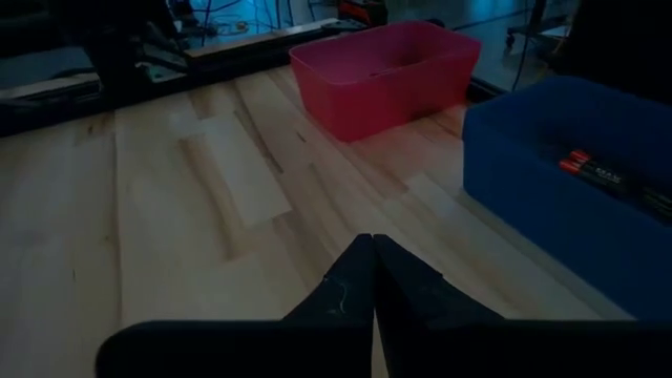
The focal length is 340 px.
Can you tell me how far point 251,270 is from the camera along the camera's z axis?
239 millimetres

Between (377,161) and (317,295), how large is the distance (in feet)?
0.880

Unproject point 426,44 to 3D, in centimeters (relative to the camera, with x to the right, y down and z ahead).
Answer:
(11.3, -18.8, 43.7)

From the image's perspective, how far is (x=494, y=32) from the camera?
2.980 meters

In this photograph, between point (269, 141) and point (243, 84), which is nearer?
point (269, 141)

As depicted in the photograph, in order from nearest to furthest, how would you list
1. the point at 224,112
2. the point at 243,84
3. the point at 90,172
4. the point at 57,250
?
the point at 57,250 < the point at 90,172 < the point at 224,112 < the point at 243,84

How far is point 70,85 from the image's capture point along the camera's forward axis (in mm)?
470

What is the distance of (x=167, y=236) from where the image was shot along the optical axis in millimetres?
269

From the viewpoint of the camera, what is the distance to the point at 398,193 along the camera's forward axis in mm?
290

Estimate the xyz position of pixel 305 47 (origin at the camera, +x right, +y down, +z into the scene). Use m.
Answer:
(-0.039, -0.162, 0.386)

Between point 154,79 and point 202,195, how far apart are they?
25.9 cm

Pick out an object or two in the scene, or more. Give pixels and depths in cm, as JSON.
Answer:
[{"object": "blue bin", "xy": [536, 179], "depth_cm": 21.4}]

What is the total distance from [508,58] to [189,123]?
2721mm

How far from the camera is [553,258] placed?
0.229m

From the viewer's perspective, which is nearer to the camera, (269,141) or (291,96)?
(269,141)

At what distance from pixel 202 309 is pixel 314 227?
97mm

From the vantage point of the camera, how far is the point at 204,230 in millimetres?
271

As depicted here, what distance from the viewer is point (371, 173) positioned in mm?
313
